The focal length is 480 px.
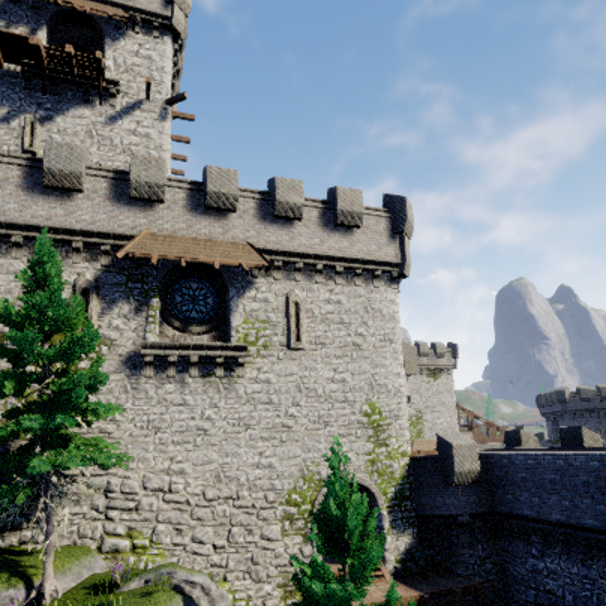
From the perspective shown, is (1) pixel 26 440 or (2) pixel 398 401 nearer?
(1) pixel 26 440

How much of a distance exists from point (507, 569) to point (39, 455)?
762 inches

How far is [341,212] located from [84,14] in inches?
744

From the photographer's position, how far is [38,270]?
604 inches

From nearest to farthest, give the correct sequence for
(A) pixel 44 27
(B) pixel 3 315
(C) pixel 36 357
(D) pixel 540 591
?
(C) pixel 36 357 → (B) pixel 3 315 → (D) pixel 540 591 → (A) pixel 44 27

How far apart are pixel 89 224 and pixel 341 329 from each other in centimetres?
1128

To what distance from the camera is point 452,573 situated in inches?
763

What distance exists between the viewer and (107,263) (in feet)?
64.1

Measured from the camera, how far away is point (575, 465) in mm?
16805

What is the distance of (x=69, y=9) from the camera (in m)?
28.4

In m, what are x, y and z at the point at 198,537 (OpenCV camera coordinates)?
(-3.81, 8.70, 17.19)

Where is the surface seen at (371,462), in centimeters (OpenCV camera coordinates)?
(309, 722, 2079)

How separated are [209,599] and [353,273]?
1491 centimetres

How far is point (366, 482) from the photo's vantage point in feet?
66.8

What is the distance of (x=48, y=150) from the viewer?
19.3m

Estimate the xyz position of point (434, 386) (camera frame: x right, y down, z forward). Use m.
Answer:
(16.98, 10.89, 60.14)

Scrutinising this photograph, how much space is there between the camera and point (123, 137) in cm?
2731

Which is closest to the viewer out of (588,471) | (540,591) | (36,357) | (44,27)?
(36,357)

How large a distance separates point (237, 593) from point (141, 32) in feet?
97.3

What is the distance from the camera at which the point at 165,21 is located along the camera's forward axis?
29728mm

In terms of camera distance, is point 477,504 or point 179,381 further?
point 477,504

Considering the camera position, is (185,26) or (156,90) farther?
(185,26)

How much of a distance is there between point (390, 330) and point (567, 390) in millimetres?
50897
